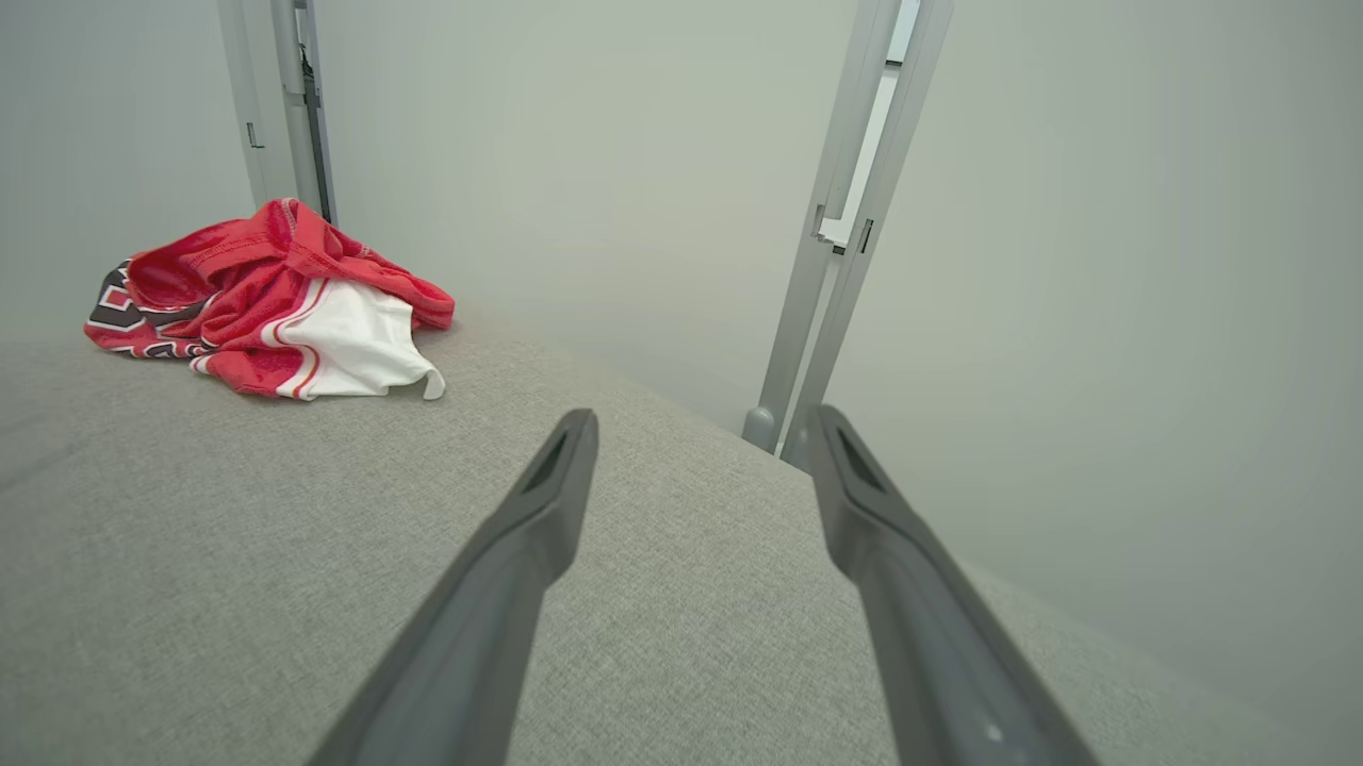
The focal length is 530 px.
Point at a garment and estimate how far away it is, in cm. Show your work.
Location: (277, 303)
Endpoints: (136, 254), (414, 341)
Size in pixels = sqrt((414 - 136)^2 + (341 - 254)^2) = 291 px
Physical size: about 20.0 cm
Distance = focal length * physical size / size in pixels = 530 * 20.0 / 291 = 36.4 cm
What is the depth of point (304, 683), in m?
0.18
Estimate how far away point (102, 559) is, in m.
0.21
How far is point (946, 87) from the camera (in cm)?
47.0
